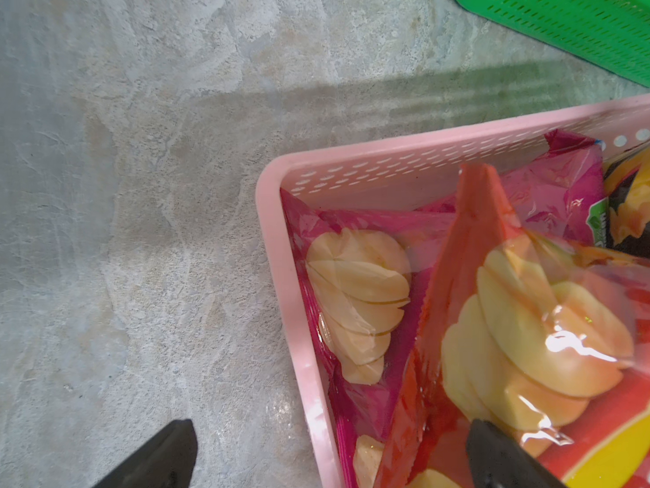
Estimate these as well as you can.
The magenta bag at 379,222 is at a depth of 6.0 inches.
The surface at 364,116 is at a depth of 9.2 inches.
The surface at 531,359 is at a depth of 3.0 inches.
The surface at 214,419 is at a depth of 8.0 inches.
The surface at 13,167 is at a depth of 7.0 inches.
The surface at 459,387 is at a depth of 3.6 inches.
